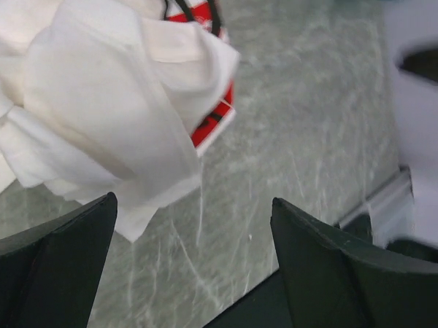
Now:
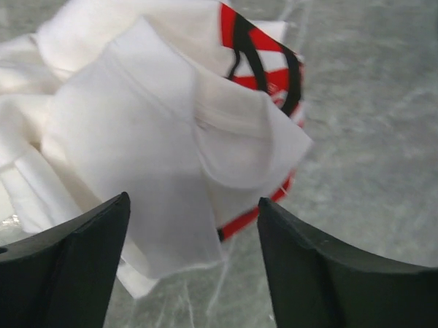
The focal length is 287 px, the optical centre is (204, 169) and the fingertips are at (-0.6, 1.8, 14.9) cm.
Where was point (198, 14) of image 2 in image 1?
out of view
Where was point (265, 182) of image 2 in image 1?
[210, 87]
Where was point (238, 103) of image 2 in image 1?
[177, 37]
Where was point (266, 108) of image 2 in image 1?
[199, 34]
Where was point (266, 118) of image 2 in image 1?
[201, 42]
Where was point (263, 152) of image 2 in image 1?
[205, 67]
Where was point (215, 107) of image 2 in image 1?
[160, 46]
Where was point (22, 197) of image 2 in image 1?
[18, 151]
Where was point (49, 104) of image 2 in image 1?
[22, 63]
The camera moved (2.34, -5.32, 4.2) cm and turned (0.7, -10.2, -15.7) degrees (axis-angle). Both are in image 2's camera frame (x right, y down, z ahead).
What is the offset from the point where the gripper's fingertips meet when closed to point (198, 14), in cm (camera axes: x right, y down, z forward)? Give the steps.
In image 1: out of view, so can't triangulate
Estimated depth ≈ 16.5 cm
Right of the camera = (x - centre x) * depth / focal length = (198 - 204) * 16.5 / 287 = -0.3 cm
Down from the camera = (y - centre y) * depth / focal length = (14 - 169) * 16.5 / 287 = -8.9 cm
From the fingertips = (right, down, depth) - fingertips = (-0.3, -8.9, 16.5) - (-0.6, 1.8, 14.9) = (0.3, -10.7, 1.6) cm
Would closing now pinch that exact spot? no
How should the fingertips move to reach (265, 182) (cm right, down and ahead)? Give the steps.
In image 1: (210, 87)
Lens distortion: small
With the camera's turn undone = (210, 87) rotated by (-0.7, 10.2, 15.7) degrees = (283, 100)
Disparity in y = 100 - 182 = -82 px
Pixels from centre = 100 - 169 = -69 px
Depth = (focal length * move down - pixels from centre * move ahead) / disparity = (287 * (-5.32) - (-69) * 4.2) / (-82) = (-1526.84 - (-289.8)) / (-82) = -1237.04 / (-82) = 15.1 cm
Right of the camera = (x - centre x) * depth / focal length = (265 - 204) * 15.1 / 287 = 3.2 cm
Down from the camera = (y - centre y) * depth / focal length = (182 - 169) * 15.1 / 287 = 0.7 cm
From the fingertips = (right, down, depth) - fingertips = (3.2, 0.7, 15.1) - (-0.6, 1.8, 14.9) = (3.8, -1.1, 0.2) cm
Would closing now pinch that exact spot? maybe
